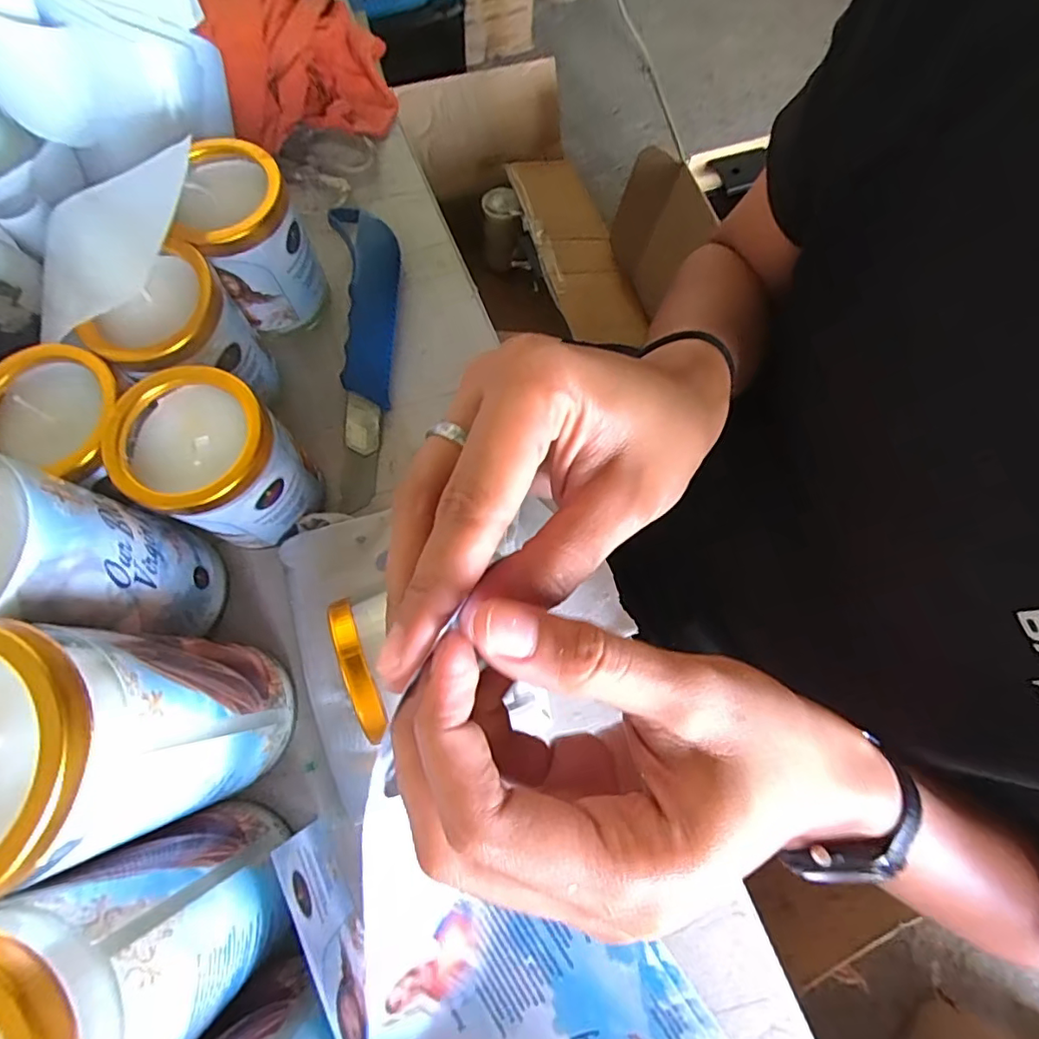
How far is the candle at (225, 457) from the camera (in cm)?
25.0
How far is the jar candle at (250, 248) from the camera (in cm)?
28.7
